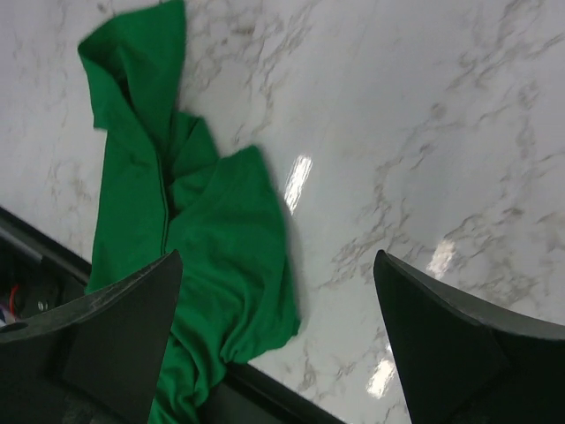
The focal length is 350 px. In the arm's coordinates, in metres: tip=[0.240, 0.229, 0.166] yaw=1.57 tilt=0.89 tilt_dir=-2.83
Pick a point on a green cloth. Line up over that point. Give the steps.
Green cloth: at (171, 196)
Spot straight below the gripper: (345, 229)
Offset right in the image ≈ -0.161 m
Offset up in the image ≈ 0.030 m
Image right, in the arm's axes = (cos(yaw), sin(yaw)) = (cos(1.57), sin(1.57)) = (0.001, 1.000)
Image up, in the arm's axes = (-sin(yaw), cos(yaw)) = (-1.000, 0.001)
Move = offset right * image right + offset up * image up = -0.161 * (0.001, 1.000) + 0.030 * (-1.000, 0.001) = (-0.030, -0.161) m
New position = tip + move = (0.240, 0.229) + (-0.030, -0.161) = (0.210, 0.068) m
Distance to move = sqrt((-0.030)^2 + (-0.161)^2) = 0.164 m
Already lined up (within 0.02 m)? 0.164 >= 0.02, so no
